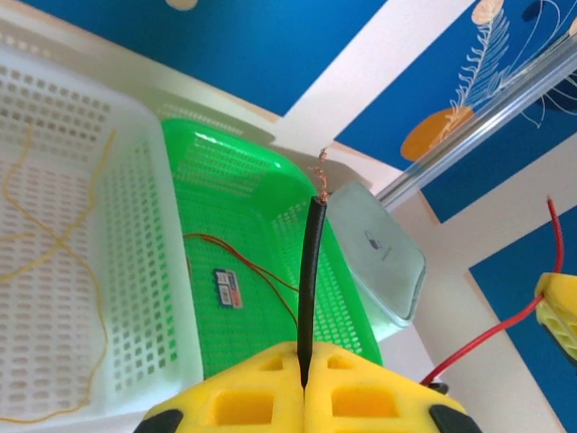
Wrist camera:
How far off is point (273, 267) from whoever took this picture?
The camera is 23.2 in from point (273, 267).
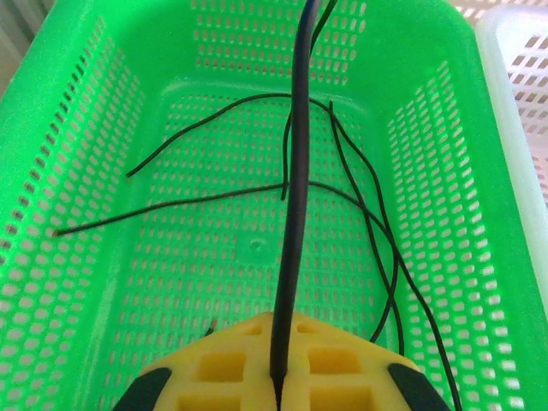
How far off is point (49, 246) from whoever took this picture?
The camera is 6.9 in from point (49, 246).
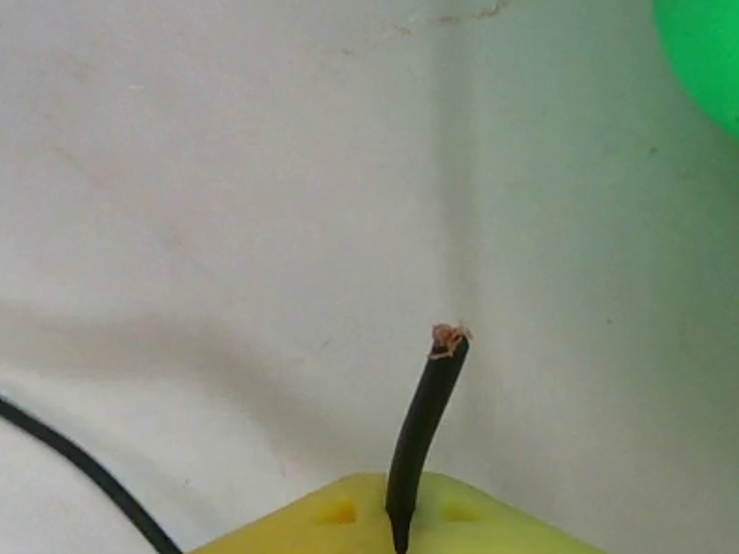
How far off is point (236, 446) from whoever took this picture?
The camera is 5.6 in from point (236, 446).
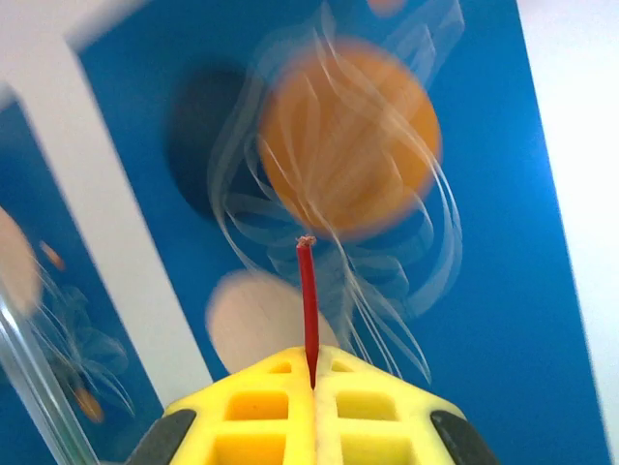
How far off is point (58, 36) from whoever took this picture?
The camera is 16.6 in from point (58, 36).
